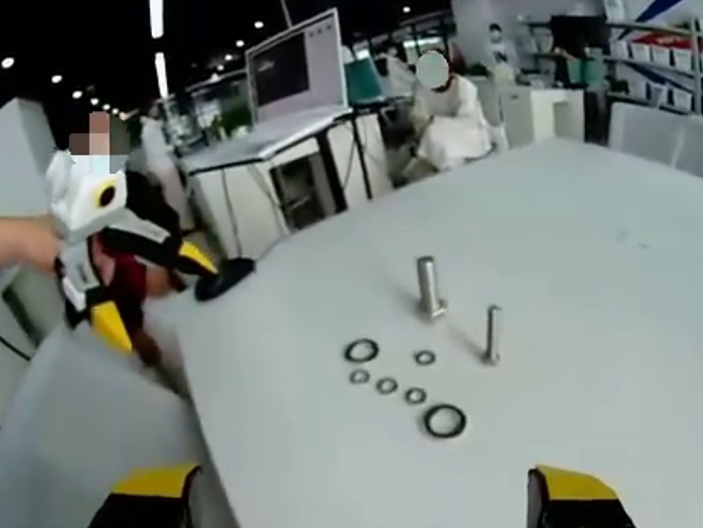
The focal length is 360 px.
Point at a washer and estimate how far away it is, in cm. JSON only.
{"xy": [434, 410], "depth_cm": 28.4}
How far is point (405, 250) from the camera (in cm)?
50.9
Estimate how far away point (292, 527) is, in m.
0.23
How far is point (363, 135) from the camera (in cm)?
219.0
